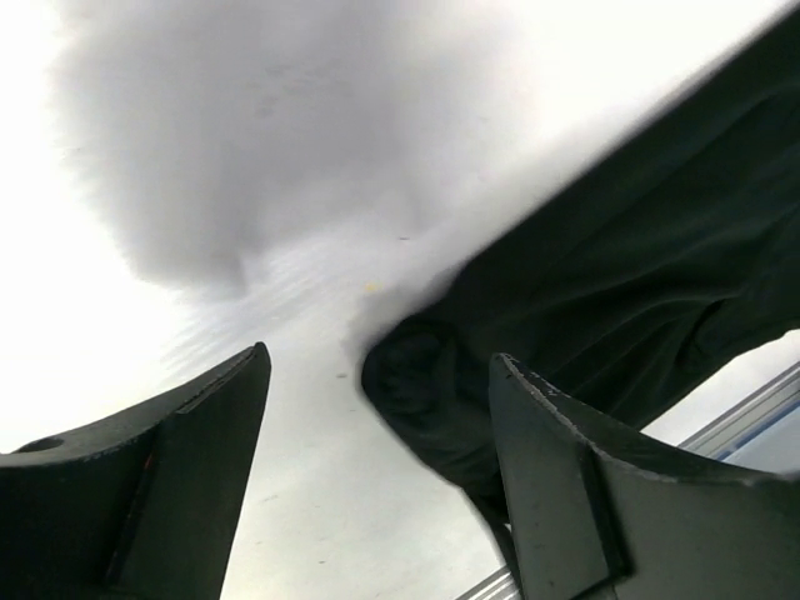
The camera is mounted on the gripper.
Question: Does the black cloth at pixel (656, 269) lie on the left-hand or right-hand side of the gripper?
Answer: Right, as far as I can tell.

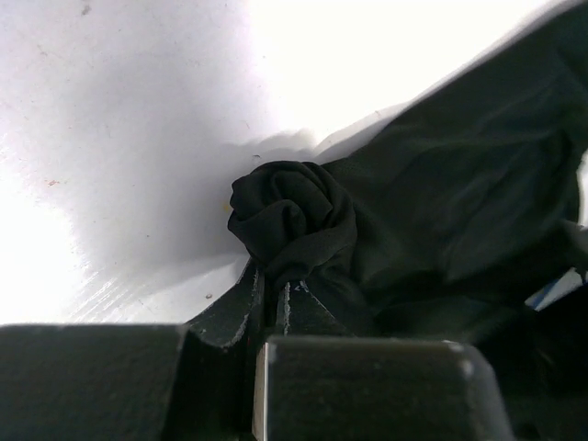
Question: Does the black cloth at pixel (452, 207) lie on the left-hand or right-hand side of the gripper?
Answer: Right, as far as I can tell.

